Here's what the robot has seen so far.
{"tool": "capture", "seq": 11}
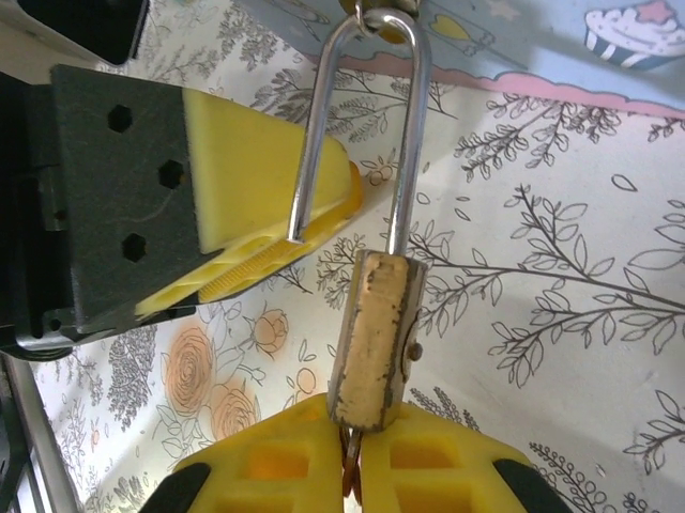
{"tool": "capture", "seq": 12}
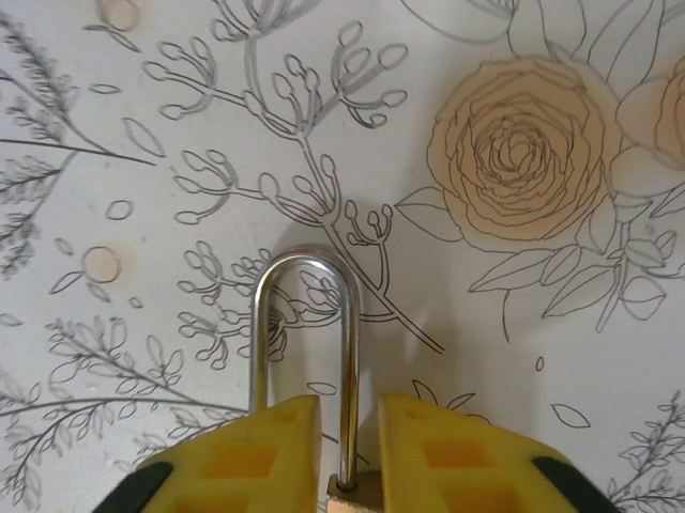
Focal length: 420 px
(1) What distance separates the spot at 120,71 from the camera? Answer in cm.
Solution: 8.9 cm
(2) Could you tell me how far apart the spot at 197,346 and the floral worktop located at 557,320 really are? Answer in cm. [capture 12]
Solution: 8.2 cm
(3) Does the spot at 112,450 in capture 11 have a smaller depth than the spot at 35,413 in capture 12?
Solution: no
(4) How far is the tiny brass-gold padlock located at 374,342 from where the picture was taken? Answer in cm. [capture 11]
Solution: 7.0 cm
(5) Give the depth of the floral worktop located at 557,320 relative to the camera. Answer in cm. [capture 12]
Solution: 9.3 cm
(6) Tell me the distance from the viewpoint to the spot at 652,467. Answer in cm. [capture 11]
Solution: 7.8 cm
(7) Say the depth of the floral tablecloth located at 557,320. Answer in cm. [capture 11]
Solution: 9.3 cm
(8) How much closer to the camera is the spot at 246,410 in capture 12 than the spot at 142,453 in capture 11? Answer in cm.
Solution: 9.9 cm
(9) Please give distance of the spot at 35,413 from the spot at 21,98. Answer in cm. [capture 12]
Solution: 7.6 cm
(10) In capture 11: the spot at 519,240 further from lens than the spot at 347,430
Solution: yes
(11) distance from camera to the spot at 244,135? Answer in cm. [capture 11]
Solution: 9.1 cm
